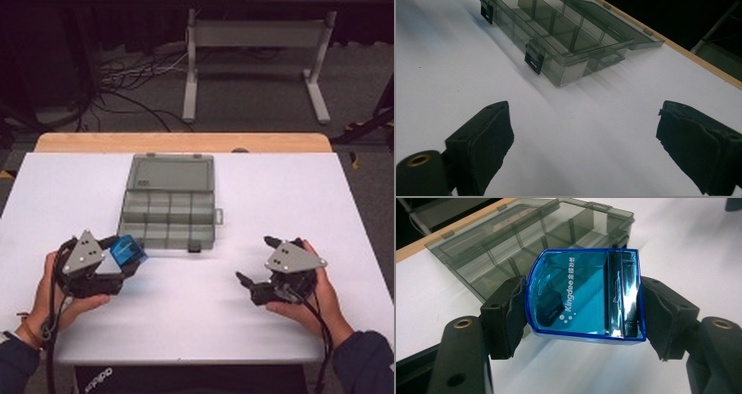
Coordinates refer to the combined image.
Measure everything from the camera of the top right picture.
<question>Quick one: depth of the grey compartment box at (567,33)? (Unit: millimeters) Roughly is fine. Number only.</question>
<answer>242</answer>
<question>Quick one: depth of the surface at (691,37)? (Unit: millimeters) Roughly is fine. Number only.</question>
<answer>1756</answer>
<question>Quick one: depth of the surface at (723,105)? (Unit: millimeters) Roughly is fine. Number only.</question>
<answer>262</answer>
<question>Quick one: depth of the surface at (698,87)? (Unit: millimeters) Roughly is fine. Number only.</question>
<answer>279</answer>
